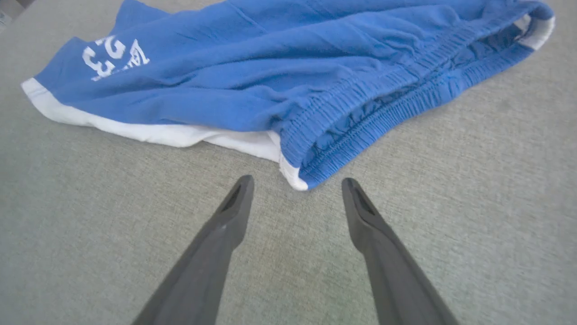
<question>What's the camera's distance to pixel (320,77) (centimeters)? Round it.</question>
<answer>roughly 14 cm</answer>
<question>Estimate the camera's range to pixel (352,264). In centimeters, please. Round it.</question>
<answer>roughly 13 cm</answer>
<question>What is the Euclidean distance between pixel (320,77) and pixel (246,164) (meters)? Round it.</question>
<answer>roughly 0.08 m</answer>
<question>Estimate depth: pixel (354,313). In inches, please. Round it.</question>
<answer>roughly 5 in</answer>
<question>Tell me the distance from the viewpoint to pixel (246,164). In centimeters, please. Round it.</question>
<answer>roughly 16 cm</answer>
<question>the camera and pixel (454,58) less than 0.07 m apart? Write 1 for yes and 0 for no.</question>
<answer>0</answer>
